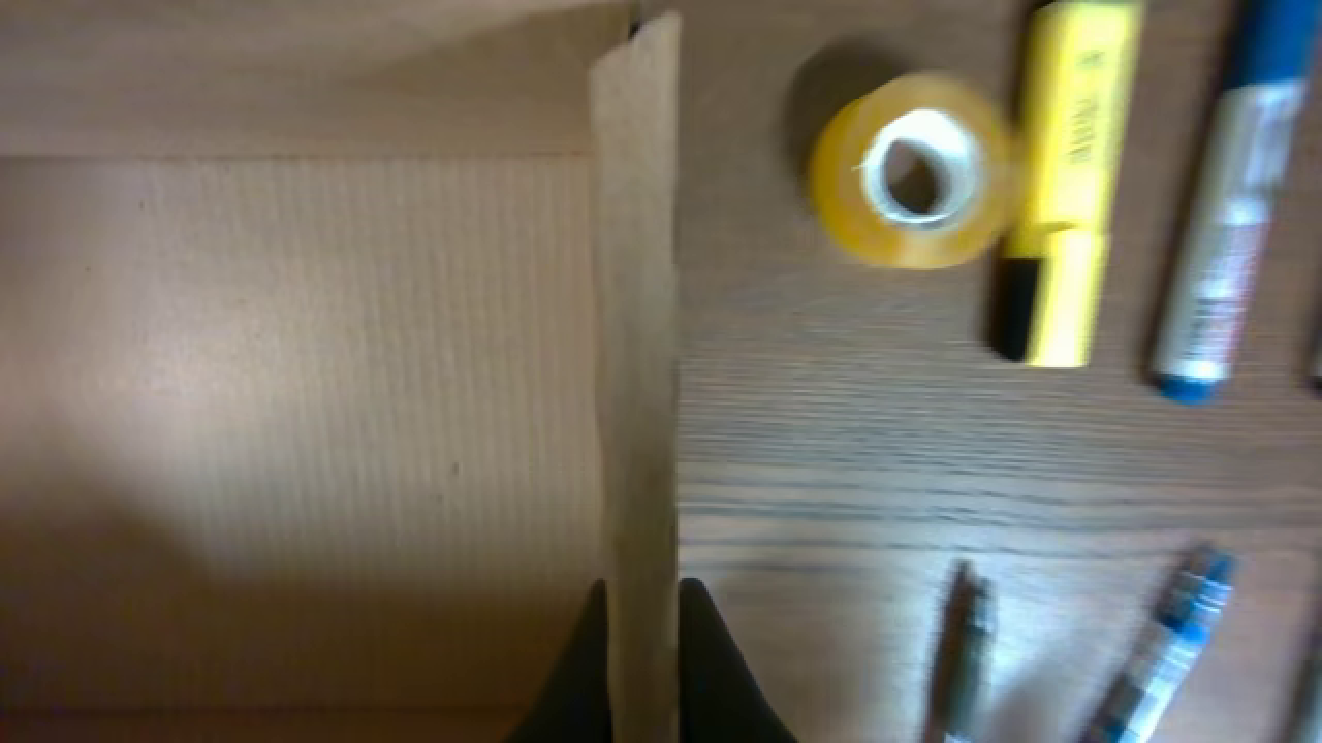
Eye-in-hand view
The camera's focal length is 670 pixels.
1. 40 millimeters wide hole, the tape roll pass or not
True or false?
False.
